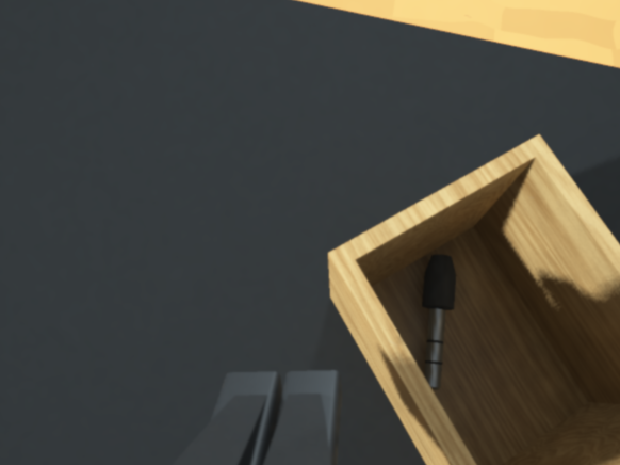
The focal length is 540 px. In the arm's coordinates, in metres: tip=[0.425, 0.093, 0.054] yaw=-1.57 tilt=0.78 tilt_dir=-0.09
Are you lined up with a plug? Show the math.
Plug: at (438, 307)
Going straight down, the gripper lands at: (310, 383)
Error right in the image ≈ 0.048 m
Error up in the image ≈ 0.026 m
Image right, in the arm's axes = (cos(yaw), sin(yaw)) = (cos(-1.57), sin(-1.57)) = (0.001, -1.000)
Image up, in the arm's axes = (-sin(yaw), cos(yaw)) = (1.000, 0.001)
Move = error right × image right + error up × image up = 0.048 × (0.001, -1.000) + 0.026 × (1.000, 0.001) = (0.026, -0.048) m
Goal = tip + move = (0.425, 0.093) + (0.026, -0.048) = (0.451, 0.045) m
Length of the move = √(0.026² + (-0.048)²) = 0.055 m
Lined up (within 0.02 m)? 0.055 ≥ 0.02, so no
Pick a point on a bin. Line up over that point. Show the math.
Bin: at (528, 340)
Going straight down, the gripper lands at: (310, 383)
Error right in the image ≈ 0.085 m
Error up in the image ≈ 0.014 m
Image right, in the arm's axes = (cos(yaw), sin(yaw)) = (cos(-1.57), sin(-1.57)) = (0.001, -1.000)
Image up, in the arm's axes = (-sin(yaw), cos(yaw)) = (1.000, 0.001)
Move = error right × image right + error up × image up = 0.085 × (0.001, -1.000) + 0.014 × (1.000, 0.001) = (0.014, -0.085) m
Goal = tip + move = (0.425, 0.093) + (0.014, -0.085) = (0.439, 0.008) m
Length of the move = √(0.014² + (-0.085)²) = 0.086 m
Lined up to begin with (within 0.02 m)? 0.086 ≥ 0.02, so no
